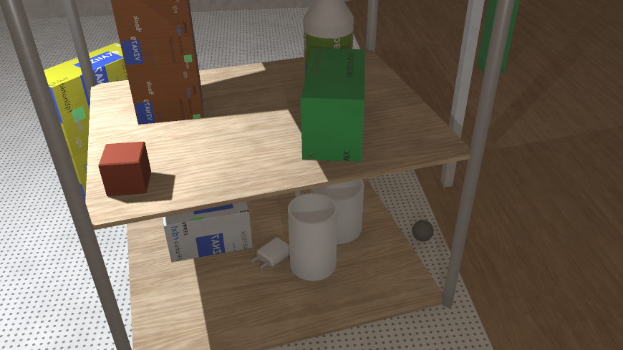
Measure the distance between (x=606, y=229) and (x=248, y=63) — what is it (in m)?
1.433

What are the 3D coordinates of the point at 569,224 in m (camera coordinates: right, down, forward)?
(0.940, 0.180, 2.006)

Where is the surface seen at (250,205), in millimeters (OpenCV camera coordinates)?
(-103, 51, 925)

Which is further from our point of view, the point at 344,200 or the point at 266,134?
the point at 344,200

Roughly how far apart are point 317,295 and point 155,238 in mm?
279

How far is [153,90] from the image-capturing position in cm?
65.0

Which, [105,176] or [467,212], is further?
[467,212]

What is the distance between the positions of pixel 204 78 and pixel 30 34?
37.4 centimetres

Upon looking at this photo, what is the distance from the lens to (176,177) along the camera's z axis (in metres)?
0.582

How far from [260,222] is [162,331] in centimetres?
24.3

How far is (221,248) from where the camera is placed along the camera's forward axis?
2.707ft

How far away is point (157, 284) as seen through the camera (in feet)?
2.563

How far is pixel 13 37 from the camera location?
0.403m

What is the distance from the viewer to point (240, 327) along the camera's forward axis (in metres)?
0.718

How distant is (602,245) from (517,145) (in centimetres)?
65.9

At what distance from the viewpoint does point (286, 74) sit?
784 mm

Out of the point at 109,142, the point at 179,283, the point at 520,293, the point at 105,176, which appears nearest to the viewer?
the point at 105,176

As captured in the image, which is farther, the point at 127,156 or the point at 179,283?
the point at 179,283

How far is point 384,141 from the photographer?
0.636 m

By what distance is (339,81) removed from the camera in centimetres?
59.2

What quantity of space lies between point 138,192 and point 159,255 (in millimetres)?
297

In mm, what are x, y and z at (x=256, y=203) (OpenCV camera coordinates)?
(-93, 48, 929)

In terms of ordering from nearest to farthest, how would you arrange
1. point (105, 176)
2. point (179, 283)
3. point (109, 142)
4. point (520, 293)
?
point (105, 176) → point (109, 142) → point (179, 283) → point (520, 293)
